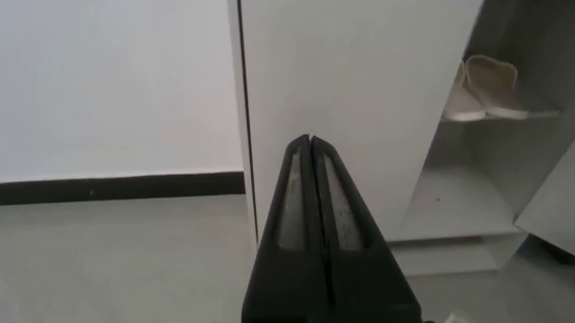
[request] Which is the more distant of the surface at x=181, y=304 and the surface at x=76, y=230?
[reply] The surface at x=76, y=230
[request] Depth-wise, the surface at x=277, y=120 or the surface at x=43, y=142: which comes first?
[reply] The surface at x=277, y=120
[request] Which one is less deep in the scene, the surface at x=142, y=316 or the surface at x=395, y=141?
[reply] The surface at x=395, y=141
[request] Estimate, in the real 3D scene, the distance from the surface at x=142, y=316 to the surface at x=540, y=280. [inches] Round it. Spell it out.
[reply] Thirty-five inches
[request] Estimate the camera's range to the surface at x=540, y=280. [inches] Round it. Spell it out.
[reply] Thirty-one inches
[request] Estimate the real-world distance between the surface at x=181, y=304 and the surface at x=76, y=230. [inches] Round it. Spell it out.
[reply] Fourteen inches
